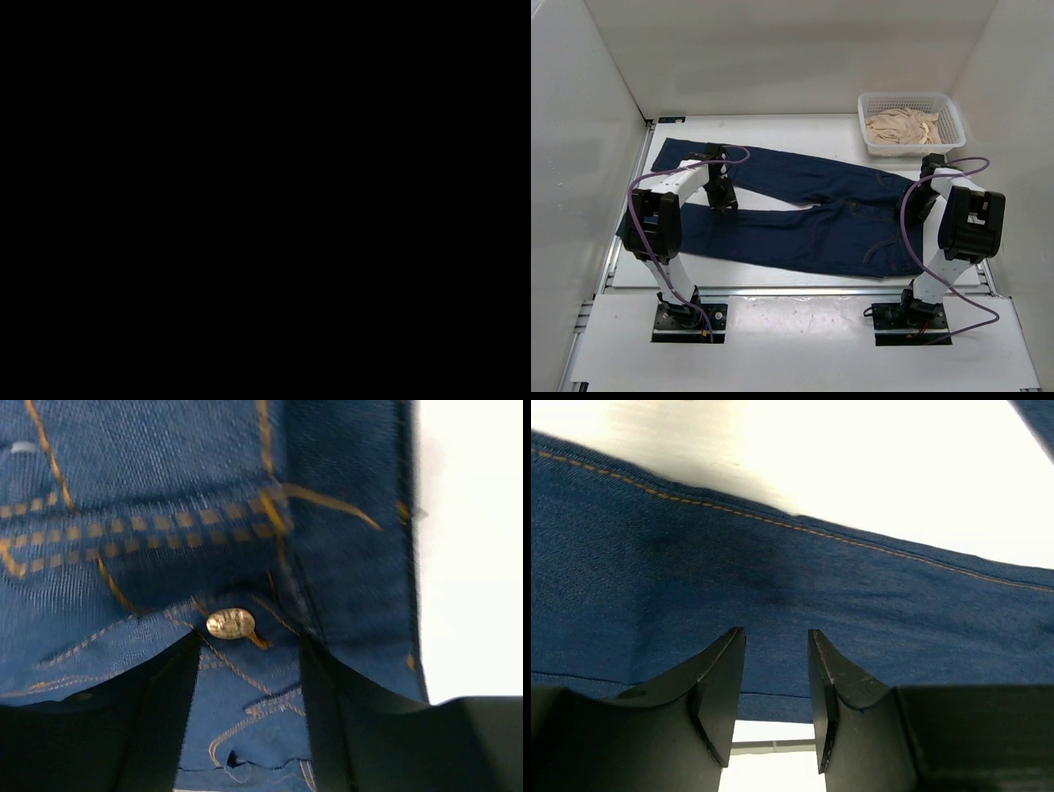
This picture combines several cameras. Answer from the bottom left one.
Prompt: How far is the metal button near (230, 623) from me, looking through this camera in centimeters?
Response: ~12.9 cm

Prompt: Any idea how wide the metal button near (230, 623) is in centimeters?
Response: ~2.0 cm

